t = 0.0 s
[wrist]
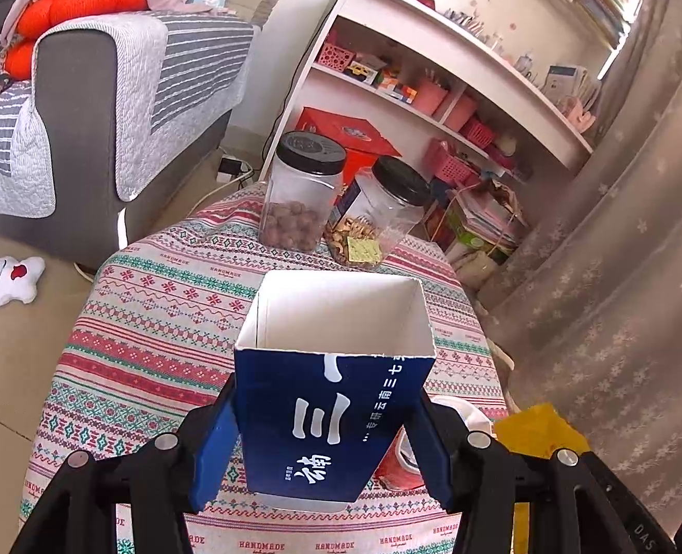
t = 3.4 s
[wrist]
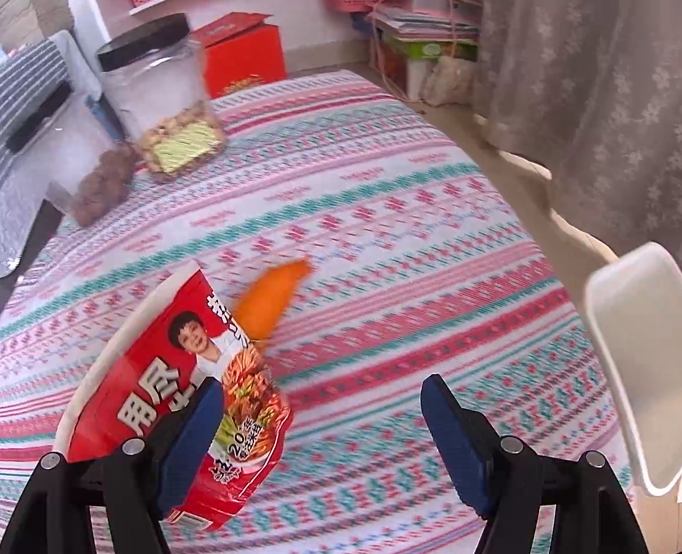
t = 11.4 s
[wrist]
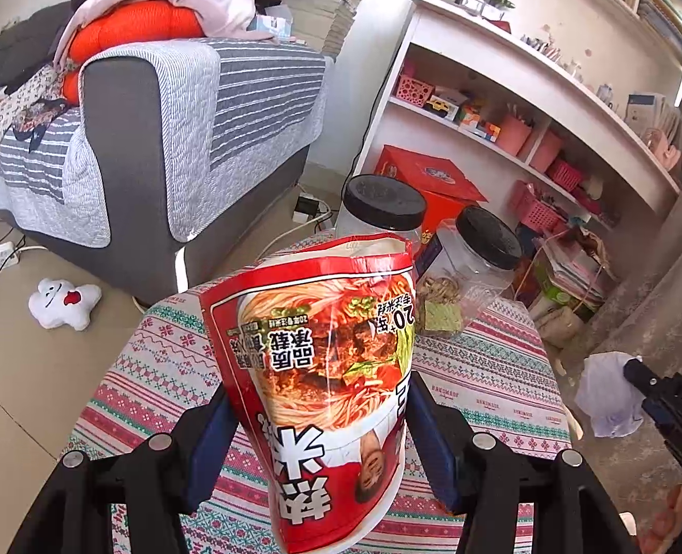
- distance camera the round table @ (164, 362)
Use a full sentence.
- The distance between the camera and the round table @ (164, 362) comes out to 11.0 inches.
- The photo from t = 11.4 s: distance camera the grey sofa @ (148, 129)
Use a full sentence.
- The grey sofa @ (148, 129) is at a depth of 12.6 inches.
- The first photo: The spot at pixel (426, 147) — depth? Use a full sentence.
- Seen from the camera, the spot at pixel (426, 147) lies at a depth of 49.4 inches.
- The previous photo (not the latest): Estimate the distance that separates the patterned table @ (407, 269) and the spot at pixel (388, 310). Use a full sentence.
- From the patterned table @ (407, 269) to the spot at pixel (388, 310) it is 1.4 inches.
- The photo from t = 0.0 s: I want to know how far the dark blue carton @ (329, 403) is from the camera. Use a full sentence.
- In camera coordinates, the dark blue carton @ (329, 403) has a depth of 3.6 inches.
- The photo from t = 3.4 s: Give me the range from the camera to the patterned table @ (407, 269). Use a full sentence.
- The distance between the camera and the patterned table @ (407, 269) comes out to 9.1 inches.
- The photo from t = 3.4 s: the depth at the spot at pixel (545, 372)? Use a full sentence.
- The distance between the lens and the spot at pixel (545, 372) is 7.3 inches.
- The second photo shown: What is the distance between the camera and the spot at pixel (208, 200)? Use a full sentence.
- Relative to the camera, the spot at pixel (208, 200) sits at a depth of 10.9 inches.
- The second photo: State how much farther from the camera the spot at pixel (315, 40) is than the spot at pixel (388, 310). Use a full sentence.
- From the camera, the spot at pixel (315, 40) is more distant than the spot at pixel (388, 310) by 28.1 inches.
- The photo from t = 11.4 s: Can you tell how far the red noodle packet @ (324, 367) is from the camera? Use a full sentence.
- Seen from the camera, the red noodle packet @ (324, 367) lies at a depth of 3.3 inches.
